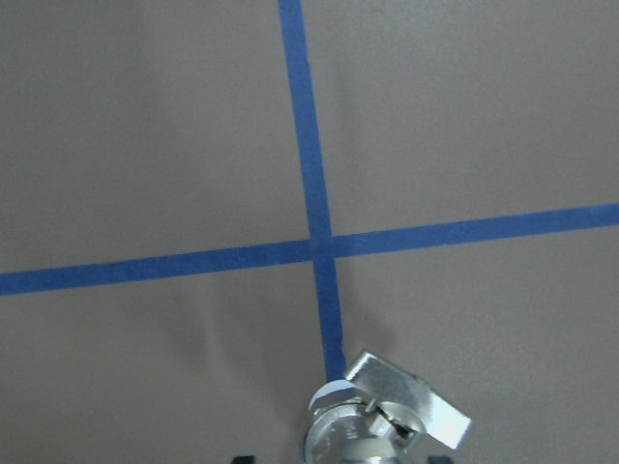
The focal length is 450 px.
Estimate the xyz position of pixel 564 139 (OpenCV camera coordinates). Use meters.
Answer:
(0.114, -0.042, 0.201)

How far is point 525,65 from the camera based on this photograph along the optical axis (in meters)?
0.199

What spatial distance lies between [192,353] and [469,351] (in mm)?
127

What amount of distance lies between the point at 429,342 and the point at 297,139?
0.362 feet

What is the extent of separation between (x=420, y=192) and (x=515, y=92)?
0.200 ft

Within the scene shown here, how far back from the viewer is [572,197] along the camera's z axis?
20.2 cm

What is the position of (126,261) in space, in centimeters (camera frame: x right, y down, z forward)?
(-8.3, 1.2, 20.4)

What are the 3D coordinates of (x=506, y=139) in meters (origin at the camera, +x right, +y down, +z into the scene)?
(0.088, -0.042, 0.201)

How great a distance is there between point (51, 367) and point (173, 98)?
0.445 feet

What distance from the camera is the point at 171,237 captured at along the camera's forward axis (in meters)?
0.203

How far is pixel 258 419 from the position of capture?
0.208 meters

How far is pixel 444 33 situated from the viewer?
0.648 feet

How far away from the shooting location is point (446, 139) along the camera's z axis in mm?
201

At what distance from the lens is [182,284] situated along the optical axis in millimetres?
204

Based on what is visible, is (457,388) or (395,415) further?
(457,388)

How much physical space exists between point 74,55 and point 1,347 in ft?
0.450

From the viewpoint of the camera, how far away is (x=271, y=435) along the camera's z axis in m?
0.209

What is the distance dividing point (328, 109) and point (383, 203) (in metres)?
0.049

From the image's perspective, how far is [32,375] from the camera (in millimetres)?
207

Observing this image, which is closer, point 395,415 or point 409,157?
point 395,415
